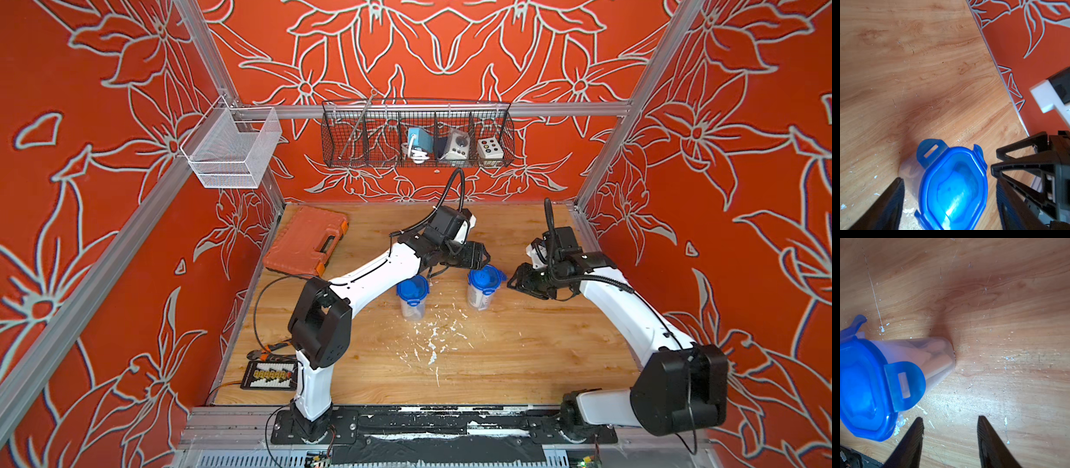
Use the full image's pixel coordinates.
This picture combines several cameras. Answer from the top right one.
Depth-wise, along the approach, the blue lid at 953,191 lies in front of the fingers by 3.0 cm.
